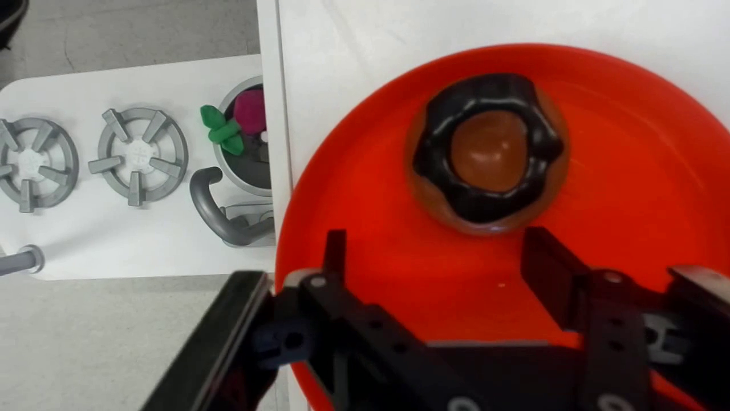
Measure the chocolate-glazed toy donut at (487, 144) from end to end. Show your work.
Physical span ≈ 5.6 cm
Edges: (425, 208), (549, 100)
Span in pixels = √((549 − 425)² + (208 − 100)²) = 164 px
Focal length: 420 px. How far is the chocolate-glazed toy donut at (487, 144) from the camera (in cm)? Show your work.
Distance = focal length × physical span ÷ span in pixels = 420 × 5.6 ÷ 164 = 14.3 cm
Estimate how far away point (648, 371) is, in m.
0.08
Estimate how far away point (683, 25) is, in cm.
16.6
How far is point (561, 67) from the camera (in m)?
0.15
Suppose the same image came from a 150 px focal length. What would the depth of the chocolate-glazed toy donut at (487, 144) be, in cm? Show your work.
Distance = focal length × physical span ÷ span in pixels = 150 × 5.6 ÷ 164 = 5.1 cm
